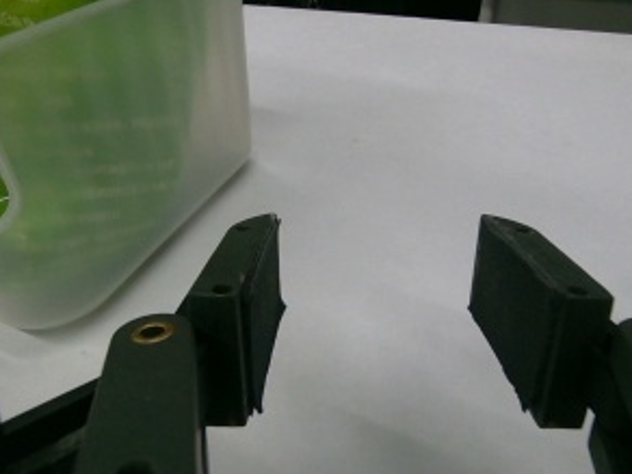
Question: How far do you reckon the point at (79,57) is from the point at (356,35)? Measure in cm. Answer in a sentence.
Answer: That's roughly 27.4 cm.

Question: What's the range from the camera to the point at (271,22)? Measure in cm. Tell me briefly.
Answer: About 39.4 cm from the camera.

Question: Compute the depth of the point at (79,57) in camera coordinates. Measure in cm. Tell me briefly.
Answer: Estimated at 12.4 cm.

